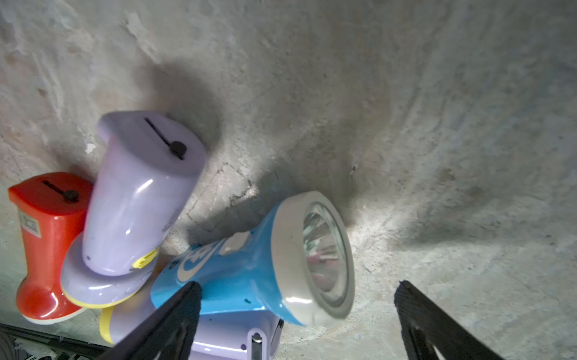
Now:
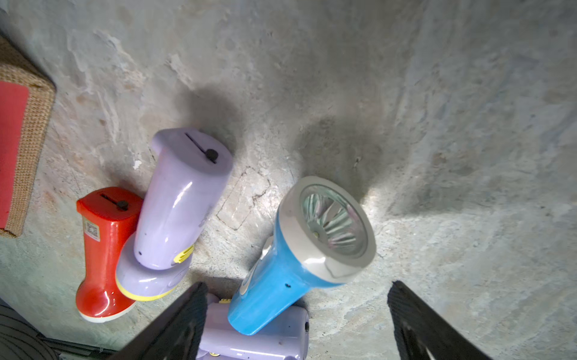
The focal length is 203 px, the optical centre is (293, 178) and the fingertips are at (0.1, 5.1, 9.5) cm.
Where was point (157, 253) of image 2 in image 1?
[111, 259]
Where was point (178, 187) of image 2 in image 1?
[132, 188]
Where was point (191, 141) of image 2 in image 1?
[152, 130]
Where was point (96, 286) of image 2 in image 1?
[39, 286]
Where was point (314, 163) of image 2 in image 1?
[304, 166]
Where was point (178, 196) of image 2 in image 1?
[133, 198]
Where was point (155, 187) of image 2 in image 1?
[102, 185]
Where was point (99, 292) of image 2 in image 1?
[43, 293]
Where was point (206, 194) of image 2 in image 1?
[169, 196]
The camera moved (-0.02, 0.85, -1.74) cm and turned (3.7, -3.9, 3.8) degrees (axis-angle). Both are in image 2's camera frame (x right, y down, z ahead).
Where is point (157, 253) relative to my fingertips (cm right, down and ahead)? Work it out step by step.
Same point in image 1: (111, 259)
Lens distortion: small
With the camera's turn undone = (111, 259) rotated by (-3.7, 3.9, -3.8) degrees = (136, 281)
Disparity in y = 281 − 253 = 28 px
Pixels from centre = 281 − 178 = 103 px
Depth = (focal length × move down − pixels from centre × move ahead) ÷ disparity = (203 × 0.85 − 103 × (-1.74)) ÷ 28 = (172.55 − (-179.22)) ÷ 28 = 351.77 ÷ 28 = 12.6 cm
Right of the camera ≈ -8.5 cm
Down from the camera ≈ 4.4 cm
From the fingertips = (right, down, depth) − fingertips = (-8.5, 4.4, 12.6) − (0.1, 5.1, 9.5) = (-8.6, -0.7, 3.1) cm
If I closed now, would that point be between the fingertips? no
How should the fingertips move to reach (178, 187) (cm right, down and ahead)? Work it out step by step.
Same point in image 1: (132, 188)
Lens distortion: small
With the camera's turn undone = (132, 188) rotated by (-3.7, 3.9, -3.8) degrees = (154, 210)
Disparity in x = 154 − 178 = -24 px
Pixels from centre = 154 − 293 = -139 px
Depth = (focal length × move right − pixels from centre × move ahead) ÷ disparity = (203 × (-0.02) − (-139) × (-1.74)) ÷ (-24) = (-4.06 − 241.86) ÷ (-24) = -245.92 ÷ (-24) = 10.2 cm
Right of the camera = (x − centre x) × depth ÷ focal length = (178 − 293) × 10.2 ÷ 203 = -5.8 cm
Down from the camera = (y − centre y) × depth ÷ focal length = (187 − 178) × 10.2 ÷ 203 = 0.5 cm
From the fingertips = (right, down, depth) − fingertips = (-5.8, 0.5, 10.2) − (0.1, 5.1, 9.5) = (-5.9, -4.6, 0.7) cm
If I closed now, would that point be between the fingertips? no
